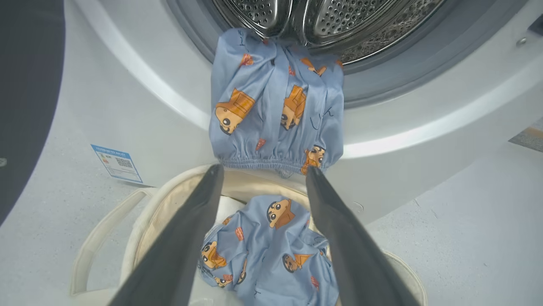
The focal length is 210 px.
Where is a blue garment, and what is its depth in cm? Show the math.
Pixel: (274, 132)
Opposite edges: (212, 98), (342, 104)
Size in pixels = √((342 − 212)² + (104 − 98)²) = 130 px
Actual size ≈ 15.5 cm
Depth = focal length × actual size ÷ size in pixels = 210 × 15.5 ÷ 130 = 25.0 cm
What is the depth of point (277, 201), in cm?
33.4
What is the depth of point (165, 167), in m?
0.389
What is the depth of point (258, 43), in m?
0.245
